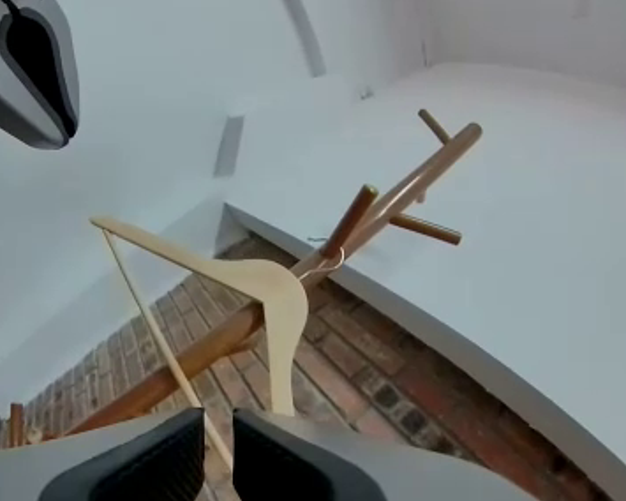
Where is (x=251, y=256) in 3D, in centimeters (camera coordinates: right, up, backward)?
(-20.4, -2.0, -88.0)

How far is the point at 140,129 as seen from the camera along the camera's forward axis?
0.72m

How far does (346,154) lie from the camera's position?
905 mm

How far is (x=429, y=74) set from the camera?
139.0 cm

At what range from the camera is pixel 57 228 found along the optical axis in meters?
0.59

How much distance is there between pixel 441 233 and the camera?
0.34 meters

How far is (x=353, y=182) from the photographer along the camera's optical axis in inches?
29.84

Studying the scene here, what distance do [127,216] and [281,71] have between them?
2.705ft

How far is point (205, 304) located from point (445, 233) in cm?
66.5

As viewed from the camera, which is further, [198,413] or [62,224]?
[62,224]

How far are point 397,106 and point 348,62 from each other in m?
0.32

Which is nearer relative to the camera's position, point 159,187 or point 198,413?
point 198,413

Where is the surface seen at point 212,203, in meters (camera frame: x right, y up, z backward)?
(-0.348, 0.172, -0.892)

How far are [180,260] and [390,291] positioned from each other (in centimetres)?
35.5

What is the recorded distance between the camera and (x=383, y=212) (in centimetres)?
34.5

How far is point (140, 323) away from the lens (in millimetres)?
747

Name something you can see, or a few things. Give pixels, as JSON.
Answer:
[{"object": "hanger", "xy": [274, 299]}]

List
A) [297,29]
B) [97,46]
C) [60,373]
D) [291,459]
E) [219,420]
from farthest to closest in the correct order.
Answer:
1. [297,29]
2. [60,373]
3. [97,46]
4. [219,420]
5. [291,459]
